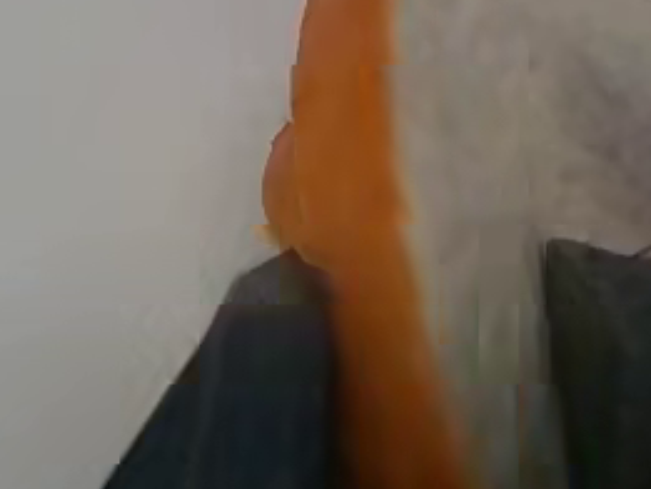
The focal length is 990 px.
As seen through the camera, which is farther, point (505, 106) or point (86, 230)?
point (86, 230)

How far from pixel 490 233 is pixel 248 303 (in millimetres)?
23

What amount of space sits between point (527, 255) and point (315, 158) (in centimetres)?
2.3

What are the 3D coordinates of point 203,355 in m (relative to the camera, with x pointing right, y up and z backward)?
(-0.009, -0.008, -0.077)

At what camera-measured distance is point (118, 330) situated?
0.400ft

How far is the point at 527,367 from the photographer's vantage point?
86mm

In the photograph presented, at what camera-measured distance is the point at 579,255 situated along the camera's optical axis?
0.294 feet

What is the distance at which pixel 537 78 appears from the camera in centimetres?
11.9

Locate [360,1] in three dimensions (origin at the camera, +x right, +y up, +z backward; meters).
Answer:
(0.004, 0.025, -0.100)

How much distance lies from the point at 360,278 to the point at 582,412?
0.071 ft

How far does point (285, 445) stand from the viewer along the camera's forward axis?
6.8 cm

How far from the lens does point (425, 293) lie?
3.21 inches

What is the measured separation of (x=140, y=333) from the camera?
0.121m

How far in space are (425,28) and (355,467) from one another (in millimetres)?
45

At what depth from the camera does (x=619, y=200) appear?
115mm

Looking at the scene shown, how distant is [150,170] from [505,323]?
0.067m

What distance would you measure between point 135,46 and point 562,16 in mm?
66

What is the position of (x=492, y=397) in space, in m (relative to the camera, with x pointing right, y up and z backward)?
(0.014, -0.013, -0.082)

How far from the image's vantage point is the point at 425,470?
0.079 metres
